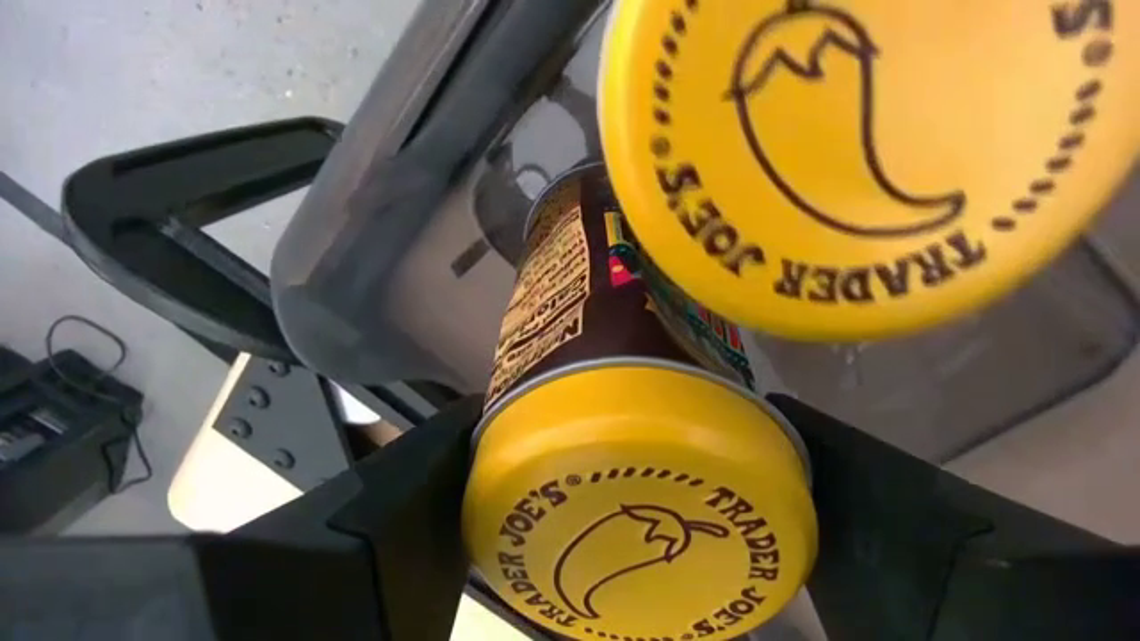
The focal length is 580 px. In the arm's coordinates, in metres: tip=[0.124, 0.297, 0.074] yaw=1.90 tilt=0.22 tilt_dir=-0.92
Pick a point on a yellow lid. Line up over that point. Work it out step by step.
Yellow lid: at (640, 519)
Spot straight below the gripper: (628, 427)
Error right in the image ≈ 0.006 m
Error up in the image ≈ 0.013 m (measured in the arm's xy plane; from this camera angle, the point appears below the landing spot)
Image right, in the arm's axes = (cos(yaw), sin(yaw)) = (cos(1.90), sin(1.90)) = (-0.323, 0.946)
Image up, in the arm's axes = (-sin(yaw), cos(yaw)) = (-0.946, -0.323)
Move = error right × image right + error up × image up = 0.006 × (-0.323, 0.946) + 0.013 × (-0.946, -0.323) = (-0.014, 0.001) m
New position = tip + move = (0.124, 0.297) + (-0.014, 0.001) = (0.110, 0.298) m
Length of the move = √((-0.014)² + 0.001²) = 0.014 m
Lined up already (within 0.02 m)? 0.014 < 0.02, so yes
